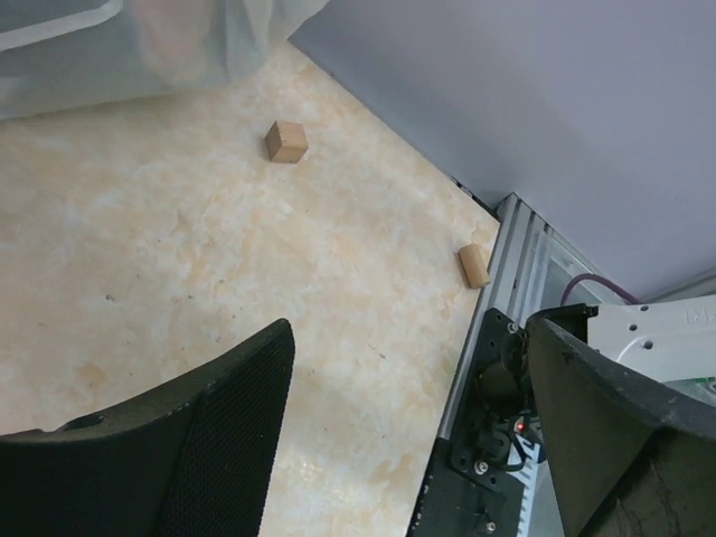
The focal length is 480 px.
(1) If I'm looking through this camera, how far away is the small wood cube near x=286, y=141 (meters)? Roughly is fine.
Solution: 0.49 meters
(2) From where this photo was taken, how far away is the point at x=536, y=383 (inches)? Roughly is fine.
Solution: 5 inches
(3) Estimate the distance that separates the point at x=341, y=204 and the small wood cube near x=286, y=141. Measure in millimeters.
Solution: 87 millimeters
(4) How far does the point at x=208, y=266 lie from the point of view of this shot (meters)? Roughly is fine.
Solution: 0.42 meters
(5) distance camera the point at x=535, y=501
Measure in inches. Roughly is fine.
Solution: 19 inches
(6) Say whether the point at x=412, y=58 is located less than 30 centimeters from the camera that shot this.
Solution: no
